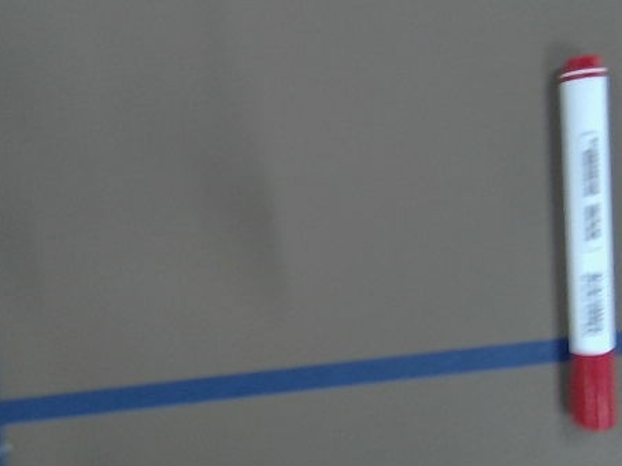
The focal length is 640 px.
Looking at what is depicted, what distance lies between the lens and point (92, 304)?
9.88 inches

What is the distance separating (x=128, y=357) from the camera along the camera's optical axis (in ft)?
0.828

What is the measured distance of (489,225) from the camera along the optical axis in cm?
24.7

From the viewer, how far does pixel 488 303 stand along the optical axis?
251 millimetres

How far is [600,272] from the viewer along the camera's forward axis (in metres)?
0.249

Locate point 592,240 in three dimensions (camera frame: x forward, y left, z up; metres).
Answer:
(0.248, -0.111, -0.003)

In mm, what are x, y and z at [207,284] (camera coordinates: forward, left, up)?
(250, 40, -20)

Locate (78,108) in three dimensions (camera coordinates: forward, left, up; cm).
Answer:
(24.6, 8.8, 4.7)

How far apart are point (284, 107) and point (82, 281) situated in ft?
0.339

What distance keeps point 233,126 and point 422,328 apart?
10.8 cm

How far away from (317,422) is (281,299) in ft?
0.174

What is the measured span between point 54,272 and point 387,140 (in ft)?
0.455

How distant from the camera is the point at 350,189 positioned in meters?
0.245

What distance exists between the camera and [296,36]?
0.793 ft

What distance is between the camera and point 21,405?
0.830 ft

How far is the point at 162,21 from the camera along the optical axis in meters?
0.243

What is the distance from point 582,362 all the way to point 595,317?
0.019 m

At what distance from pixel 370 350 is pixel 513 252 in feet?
0.224
